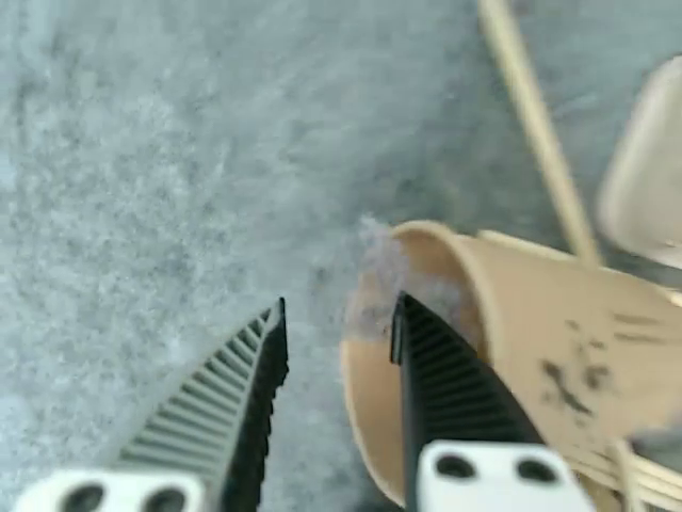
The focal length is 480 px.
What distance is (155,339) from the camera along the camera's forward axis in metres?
0.162

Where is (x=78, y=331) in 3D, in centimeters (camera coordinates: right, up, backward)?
(-8.3, -2.5, -16.0)

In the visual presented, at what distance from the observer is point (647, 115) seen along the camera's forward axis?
0.165 meters

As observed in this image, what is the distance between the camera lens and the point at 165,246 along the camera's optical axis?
0.505 ft

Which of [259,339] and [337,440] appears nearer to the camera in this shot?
[259,339]

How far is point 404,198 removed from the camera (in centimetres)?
15.9

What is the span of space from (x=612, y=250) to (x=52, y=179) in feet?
0.620

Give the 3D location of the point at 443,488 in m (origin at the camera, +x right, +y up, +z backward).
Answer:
(0.016, -0.034, -0.071)

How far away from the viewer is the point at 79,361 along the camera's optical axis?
0.534ft

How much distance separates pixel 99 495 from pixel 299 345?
9.9cm

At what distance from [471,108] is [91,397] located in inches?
6.23

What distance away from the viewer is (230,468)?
0.080 metres

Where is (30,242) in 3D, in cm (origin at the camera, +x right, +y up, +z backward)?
(-9.3, 0.3, -15.1)

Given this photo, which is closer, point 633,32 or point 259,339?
point 259,339

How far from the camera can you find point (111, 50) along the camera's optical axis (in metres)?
0.139

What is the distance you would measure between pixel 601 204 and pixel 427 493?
0.458 feet

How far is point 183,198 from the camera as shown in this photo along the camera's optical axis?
151mm

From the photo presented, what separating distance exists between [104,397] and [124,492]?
108 mm

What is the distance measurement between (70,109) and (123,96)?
0.61 inches

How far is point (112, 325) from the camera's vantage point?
160mm
